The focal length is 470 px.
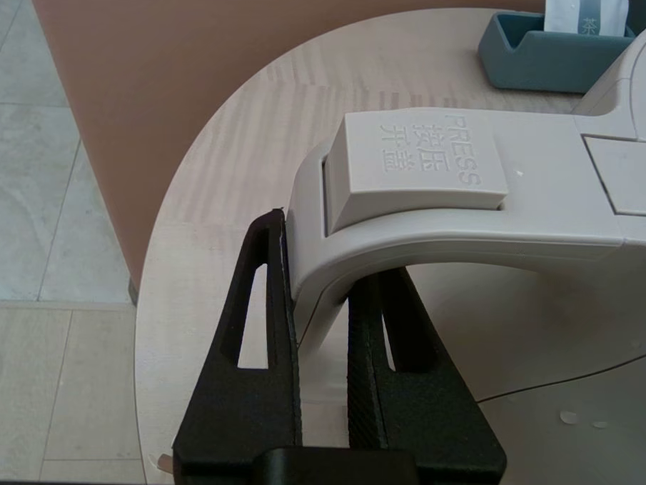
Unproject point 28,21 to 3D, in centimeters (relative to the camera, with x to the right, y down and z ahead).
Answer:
(-97.8, -73.4, 144.6)

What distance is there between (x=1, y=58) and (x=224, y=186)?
58.81 inches

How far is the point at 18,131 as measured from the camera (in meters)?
1.205

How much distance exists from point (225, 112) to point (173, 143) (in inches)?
11.48

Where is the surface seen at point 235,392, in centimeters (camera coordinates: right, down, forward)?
(-1.5, 2.6, 7.9)

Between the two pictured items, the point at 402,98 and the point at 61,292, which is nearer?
the point at 402,98

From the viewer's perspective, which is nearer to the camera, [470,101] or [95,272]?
[470,101]

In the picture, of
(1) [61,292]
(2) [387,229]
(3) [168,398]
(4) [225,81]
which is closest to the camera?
(2) [387,229]

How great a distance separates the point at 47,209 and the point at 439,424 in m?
1.256

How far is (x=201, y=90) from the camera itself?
528 mm

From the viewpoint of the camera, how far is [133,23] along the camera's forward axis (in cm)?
45.5

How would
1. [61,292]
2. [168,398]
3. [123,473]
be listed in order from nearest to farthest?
[168,398] → [123,473] → [61,292]

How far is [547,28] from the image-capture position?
0.398m

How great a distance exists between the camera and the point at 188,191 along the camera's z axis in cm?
29.1

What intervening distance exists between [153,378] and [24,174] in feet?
3.865

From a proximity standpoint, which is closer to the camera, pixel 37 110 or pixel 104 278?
pixel 104 278

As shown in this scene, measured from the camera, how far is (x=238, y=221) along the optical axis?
285mm

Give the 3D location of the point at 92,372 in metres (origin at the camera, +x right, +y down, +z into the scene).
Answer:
(-0.491, 0.276, 0.932)

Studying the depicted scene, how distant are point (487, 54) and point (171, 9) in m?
0.296

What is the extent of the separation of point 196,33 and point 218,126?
201mm

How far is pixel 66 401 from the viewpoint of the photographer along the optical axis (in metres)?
0.892

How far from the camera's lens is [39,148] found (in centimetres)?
119.2

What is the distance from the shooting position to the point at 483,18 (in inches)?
17.89
